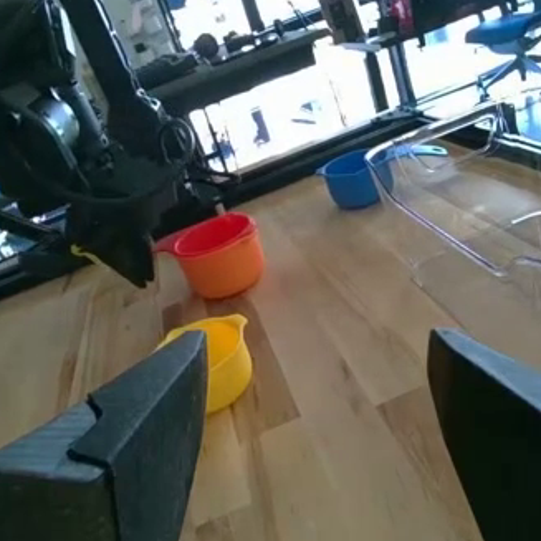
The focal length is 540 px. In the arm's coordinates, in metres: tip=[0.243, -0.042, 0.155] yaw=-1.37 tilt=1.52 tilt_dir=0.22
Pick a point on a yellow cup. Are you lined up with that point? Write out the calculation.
Yellow cup: at (224, 330)
Spot straight below the gripper: below the image
Error right in the image: about -0.092 m
Error up in the image: about 0.259 m
Image right, in the arm's axes = (cos(yaw), sin(yaw)) = (cos(-1.37), sin(-1.37)) = (0.199, -0.980)
Image up, in the arm's axes = (-sin(yaw), cos(yaw)) = (0.980, 0.199)
Move = error right * image right + error up * image up = -0.092 * (0.199, -0.980) + 0.259 * (0.980, 0.199) = (0.236, 0.142) m
Goal = tip + move = (0.243, -0.042) + (0.236, 0.142) = (0.479, 0.100) m
Length of the move = sqrt(0.236^2 + 0.142^2) = 0.275 m
Lined up (within 0.02 m)? 0.275 >= 0.02, so no
